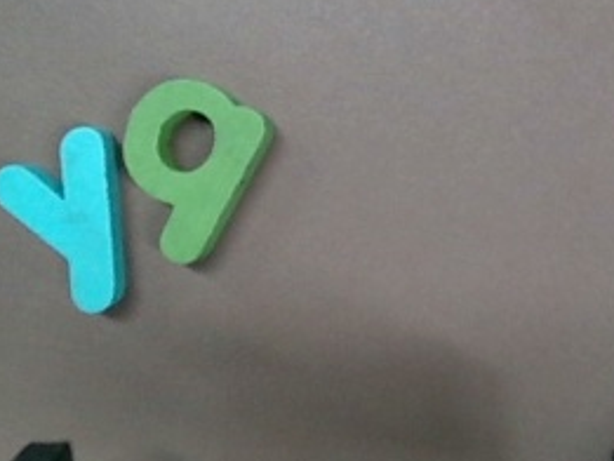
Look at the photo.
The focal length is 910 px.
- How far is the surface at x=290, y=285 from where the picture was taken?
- Close to 7.1 inches.
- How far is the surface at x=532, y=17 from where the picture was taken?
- Close to 6.7 inches.
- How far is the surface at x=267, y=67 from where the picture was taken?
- Close to 7.0 inches.
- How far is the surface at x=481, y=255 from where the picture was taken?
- Close to 6.9 inches.
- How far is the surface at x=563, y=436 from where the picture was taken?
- Close to 6.9 inches.
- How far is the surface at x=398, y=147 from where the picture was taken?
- Close to 6.9 inches.
